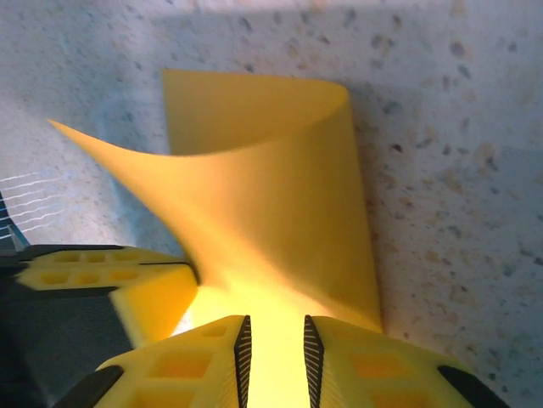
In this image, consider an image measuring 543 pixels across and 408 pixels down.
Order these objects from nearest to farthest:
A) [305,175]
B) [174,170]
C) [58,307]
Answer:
[305,175], [58,307], [174,170]

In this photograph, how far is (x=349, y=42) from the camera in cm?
7.0

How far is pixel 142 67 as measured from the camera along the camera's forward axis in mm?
129

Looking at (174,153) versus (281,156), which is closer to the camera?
(281,156)

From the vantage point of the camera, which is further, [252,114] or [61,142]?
[61,142]

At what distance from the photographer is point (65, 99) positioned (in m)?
0.199

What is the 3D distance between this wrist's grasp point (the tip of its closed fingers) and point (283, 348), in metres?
0.034

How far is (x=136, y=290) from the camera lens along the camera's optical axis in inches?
4.72

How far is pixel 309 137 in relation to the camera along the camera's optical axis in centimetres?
7.9

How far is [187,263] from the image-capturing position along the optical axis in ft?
0.484

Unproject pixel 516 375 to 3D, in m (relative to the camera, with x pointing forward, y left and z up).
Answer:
(0.068, -0.050, -0.034)

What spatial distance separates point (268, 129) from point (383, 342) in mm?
62

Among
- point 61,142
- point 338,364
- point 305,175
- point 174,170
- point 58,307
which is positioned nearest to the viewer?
point 338,364

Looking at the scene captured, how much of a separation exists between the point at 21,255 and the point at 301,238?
4.70 inches

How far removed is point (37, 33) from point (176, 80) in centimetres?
14.8

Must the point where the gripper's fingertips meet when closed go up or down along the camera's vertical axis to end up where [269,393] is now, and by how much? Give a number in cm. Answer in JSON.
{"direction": "down", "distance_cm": 4.4}

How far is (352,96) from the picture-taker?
7.3cm

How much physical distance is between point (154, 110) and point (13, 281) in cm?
8.0

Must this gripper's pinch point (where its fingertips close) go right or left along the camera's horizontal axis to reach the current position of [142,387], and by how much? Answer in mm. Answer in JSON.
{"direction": "left", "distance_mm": 24}

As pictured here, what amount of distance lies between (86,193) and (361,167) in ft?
0.700

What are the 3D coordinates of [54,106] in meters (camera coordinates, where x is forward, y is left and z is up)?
(0.218, 0.144, 0.067)

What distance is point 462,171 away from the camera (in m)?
0.063

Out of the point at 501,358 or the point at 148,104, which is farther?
the point at 148,104

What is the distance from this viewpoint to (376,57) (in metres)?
0.067

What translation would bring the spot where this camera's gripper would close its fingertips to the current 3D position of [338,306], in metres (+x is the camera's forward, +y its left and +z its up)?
(0.000, -0.017, 0.007)

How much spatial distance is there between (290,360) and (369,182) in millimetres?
79

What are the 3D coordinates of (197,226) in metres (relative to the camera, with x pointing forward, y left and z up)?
(0.132, 0.030, -0.008)
